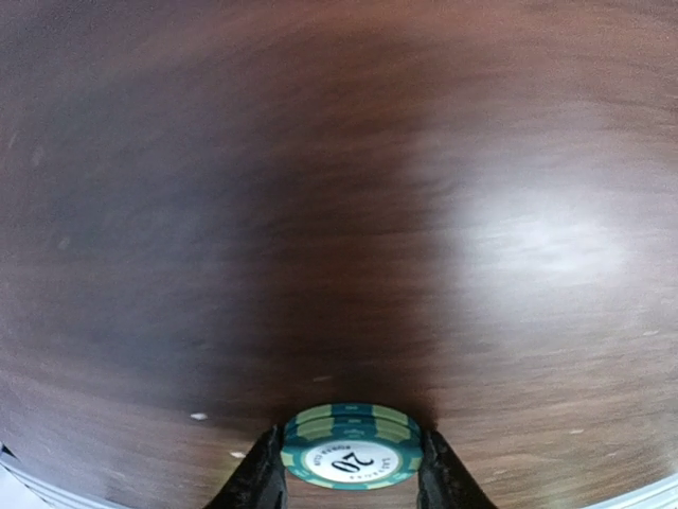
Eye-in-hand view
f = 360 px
In the comparison between point <350, 224> and point <525, 444>, the closer to the camera is point <350, 224>.
Along the camera's viewing axis, point <566, 299> is 0.07 metres out.
Straight-line distance, point <349, 65> to point <625, 273>: 0.07 metres.
Comparing point <300, 452> and point <495, 157>, the more distant object is point <300, 452>.
Along the camera's viewing axis, point <349, 65> is 0.05 metres out.
The distance from point <525, 444> to point <566, 299> is 0.06 metres.
The scene depth at point <625, 273> is 0.06 metres.
